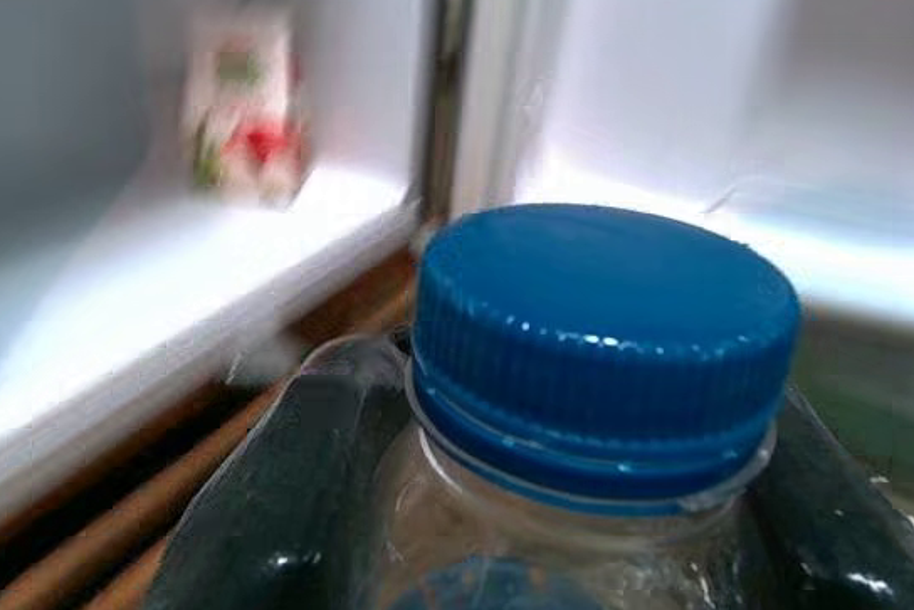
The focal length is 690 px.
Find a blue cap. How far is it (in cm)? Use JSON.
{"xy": [602, 348], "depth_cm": 5.5}
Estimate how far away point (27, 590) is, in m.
0.28
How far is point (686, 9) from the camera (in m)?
0.41
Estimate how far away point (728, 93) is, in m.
0.42
